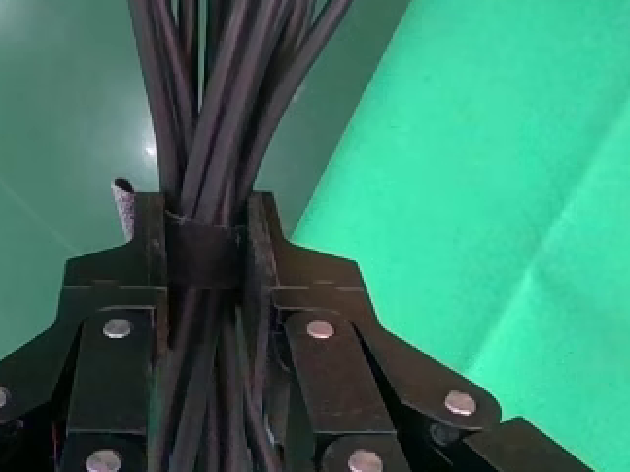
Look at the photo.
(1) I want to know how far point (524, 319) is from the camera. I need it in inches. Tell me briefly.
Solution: From the lens, point (524, 319) is about 14.8in away.
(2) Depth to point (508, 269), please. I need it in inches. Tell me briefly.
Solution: From the lens, point (508, 269) is about 14.8in away.
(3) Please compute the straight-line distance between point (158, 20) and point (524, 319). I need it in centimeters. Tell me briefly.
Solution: Point (524, 319) lies at a distance from point (158, 20) of about 25.8cm.
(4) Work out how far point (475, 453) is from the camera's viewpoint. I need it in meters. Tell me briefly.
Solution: Seen from the camera, point (475, 453) lies at a depth of 0.107m.
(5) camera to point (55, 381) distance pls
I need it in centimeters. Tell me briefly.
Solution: The distance between the lens and point (55, 381) is 10.9cm.
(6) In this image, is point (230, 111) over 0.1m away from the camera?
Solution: yes
